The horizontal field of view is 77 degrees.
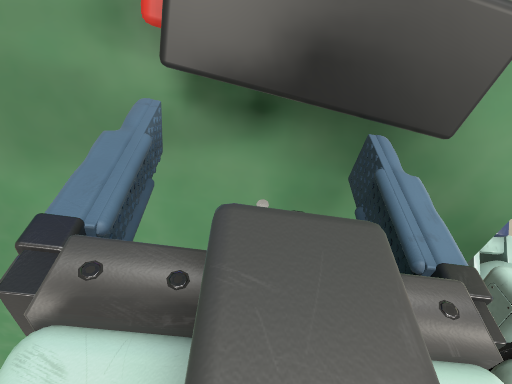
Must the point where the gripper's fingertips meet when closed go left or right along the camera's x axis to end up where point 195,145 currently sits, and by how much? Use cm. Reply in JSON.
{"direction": "left", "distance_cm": 4.4}

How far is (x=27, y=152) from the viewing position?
8.86 inches

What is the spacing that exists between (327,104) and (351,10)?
1.48 inches

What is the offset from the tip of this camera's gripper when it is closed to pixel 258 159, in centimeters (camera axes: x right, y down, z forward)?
(-0.1, 0.1, 6.8)

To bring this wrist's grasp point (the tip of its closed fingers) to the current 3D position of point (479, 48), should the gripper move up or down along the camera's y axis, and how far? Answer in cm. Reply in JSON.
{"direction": "up", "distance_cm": 3.2}

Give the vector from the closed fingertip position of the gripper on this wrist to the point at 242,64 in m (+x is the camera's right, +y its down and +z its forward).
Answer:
(-0.009, -0.029, -0.023)

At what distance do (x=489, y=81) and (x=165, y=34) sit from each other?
134 millimetres

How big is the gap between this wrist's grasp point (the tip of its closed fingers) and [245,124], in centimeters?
5.4

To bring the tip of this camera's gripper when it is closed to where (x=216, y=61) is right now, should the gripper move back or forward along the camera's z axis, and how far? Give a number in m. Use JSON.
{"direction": "back", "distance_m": 0.024}

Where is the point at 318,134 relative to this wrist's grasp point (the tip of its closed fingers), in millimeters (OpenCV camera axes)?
(37, -13, 53)

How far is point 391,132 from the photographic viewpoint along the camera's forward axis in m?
0.208

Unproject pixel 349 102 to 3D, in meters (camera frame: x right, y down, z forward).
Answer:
(0.041, -0.039, 0.143)

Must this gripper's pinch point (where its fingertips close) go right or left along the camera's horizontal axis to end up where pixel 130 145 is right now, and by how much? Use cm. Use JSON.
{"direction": "left", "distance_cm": 4.8}

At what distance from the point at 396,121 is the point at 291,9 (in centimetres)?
6.9

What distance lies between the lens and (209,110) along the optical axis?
7.89 inches

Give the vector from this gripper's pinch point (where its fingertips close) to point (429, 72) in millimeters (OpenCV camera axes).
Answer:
(68, -25, -23)

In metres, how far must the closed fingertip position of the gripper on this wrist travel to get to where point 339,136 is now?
0.075

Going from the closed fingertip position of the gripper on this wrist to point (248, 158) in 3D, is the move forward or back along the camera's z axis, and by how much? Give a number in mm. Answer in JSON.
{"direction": "forward", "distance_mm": 67}

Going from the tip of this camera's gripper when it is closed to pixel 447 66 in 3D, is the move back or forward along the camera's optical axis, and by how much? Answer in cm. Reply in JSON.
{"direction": "back", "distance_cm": 2.5}

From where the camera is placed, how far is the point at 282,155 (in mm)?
221
